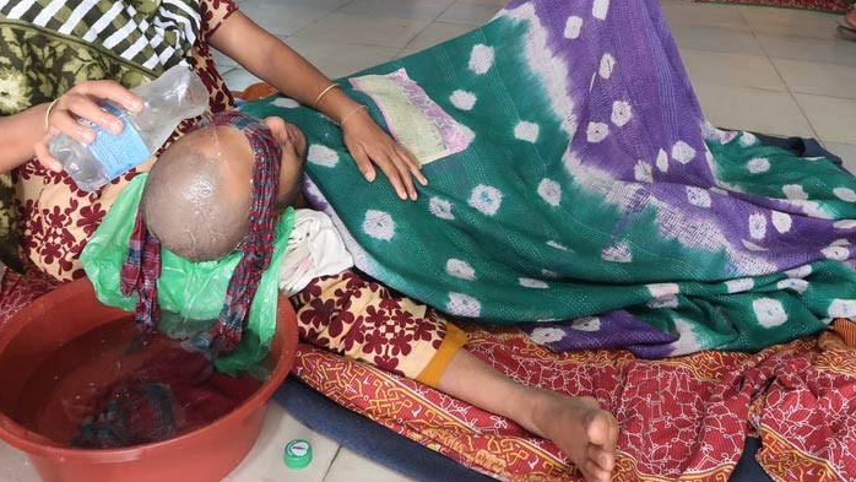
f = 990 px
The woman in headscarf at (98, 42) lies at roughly 152 cm from the camera.
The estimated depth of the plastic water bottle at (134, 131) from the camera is 133 cm.
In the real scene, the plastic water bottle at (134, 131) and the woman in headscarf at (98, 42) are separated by 26 cm, point to point.
